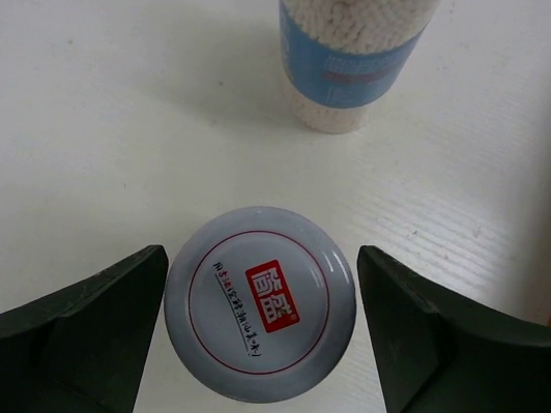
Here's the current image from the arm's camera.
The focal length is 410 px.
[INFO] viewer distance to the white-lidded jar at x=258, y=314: 5 in
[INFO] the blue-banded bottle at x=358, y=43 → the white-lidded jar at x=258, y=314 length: 4 in
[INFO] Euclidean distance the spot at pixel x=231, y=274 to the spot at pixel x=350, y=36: 3 in
